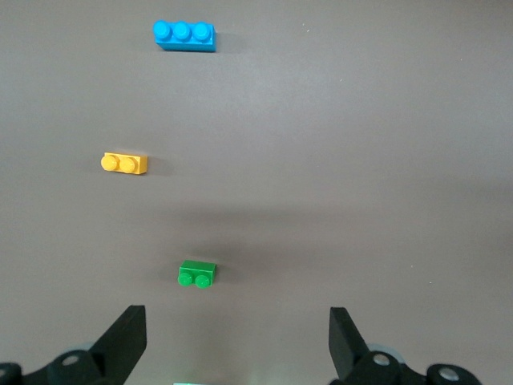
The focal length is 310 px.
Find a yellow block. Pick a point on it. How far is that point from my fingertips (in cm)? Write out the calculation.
Where the fingertips would meet: pixel (239, 313), depth ≈ 16.4 cm
Yellow block: pixel (125, 164), depth ≈ 53.1 cm
Forward = object depth - fingertip depth = 53.1 - 16.4 = 36.7 cm
Right of the fingertips ≈ -21.9 cm
Down from the fingertips ≈ -11.7 cm
Total distance = √(forward² + right² + down²) = √(36.7² + (-21.9)² + (-11.7)²) = 44.3 cm
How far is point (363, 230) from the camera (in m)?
0.604
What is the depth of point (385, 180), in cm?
58.5
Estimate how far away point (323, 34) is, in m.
0.538
